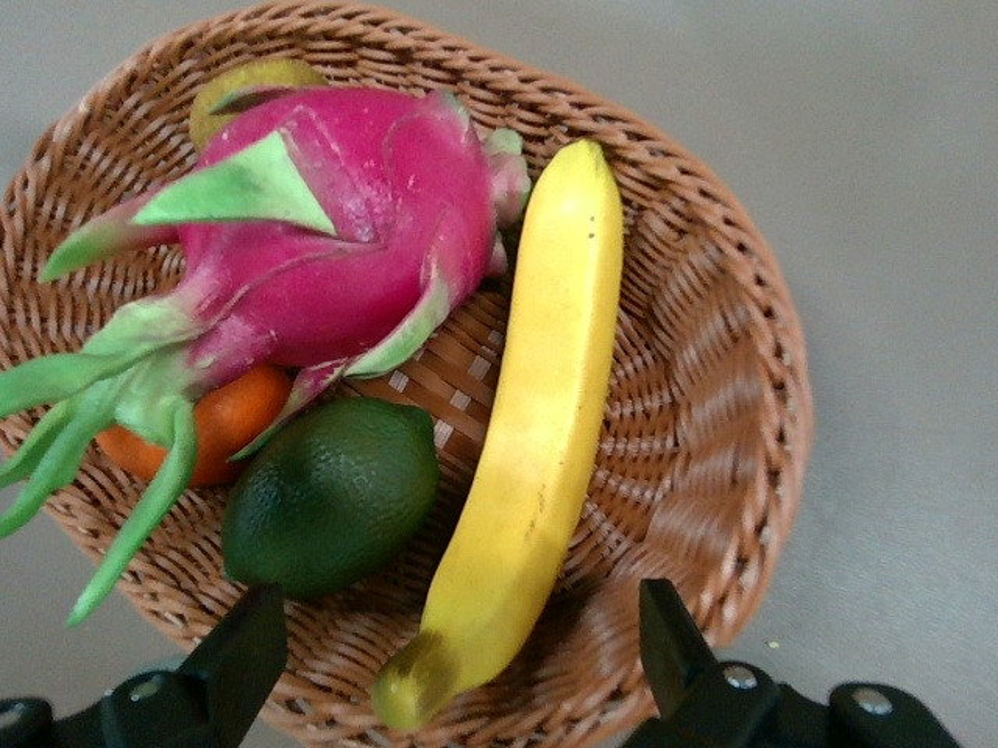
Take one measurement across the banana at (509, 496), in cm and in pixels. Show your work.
Real size ≈ 17.4 cm
Opposite edges: (442, 707), (612, 177)
Apparent size = √((612 − 442)² + (707 − 177)²) = 557 px
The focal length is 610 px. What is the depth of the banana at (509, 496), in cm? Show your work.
Depth = focal length × real size / apparent size = 610 × 17.4 / 557 = 19.1 cm
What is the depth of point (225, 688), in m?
0.118
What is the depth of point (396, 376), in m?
0.272
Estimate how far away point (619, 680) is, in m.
0.171
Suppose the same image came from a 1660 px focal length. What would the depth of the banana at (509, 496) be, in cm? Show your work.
Depth = focal length × real size / apparent size = 1660 × 17.4 / 557 = 51.9 cm
